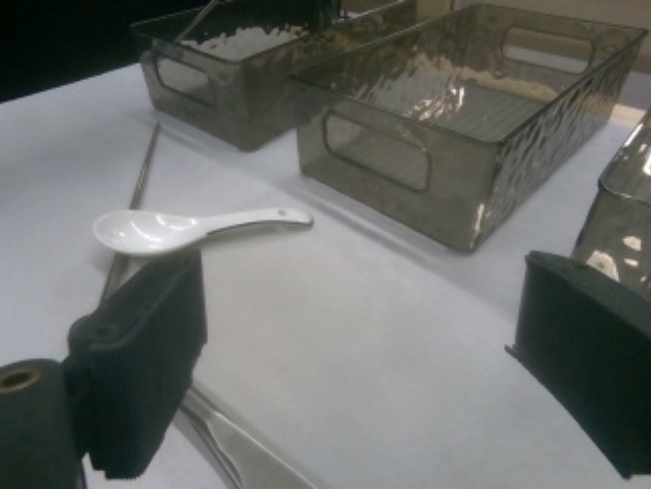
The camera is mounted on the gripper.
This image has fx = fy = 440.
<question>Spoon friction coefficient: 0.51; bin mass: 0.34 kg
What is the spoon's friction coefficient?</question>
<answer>The spoon's friction coefficient is 0.51.</answer>
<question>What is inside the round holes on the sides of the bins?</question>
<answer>The bins' side openings are elongated with rounded corners, not round.</answer>
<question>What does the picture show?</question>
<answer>A robot gripper is over a white surface with a spoon, metal utensils and translucent textured bins.</answer>
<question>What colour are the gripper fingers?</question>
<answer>Black</answer>
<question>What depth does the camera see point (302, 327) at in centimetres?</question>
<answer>~23.4 centimetres</answer>
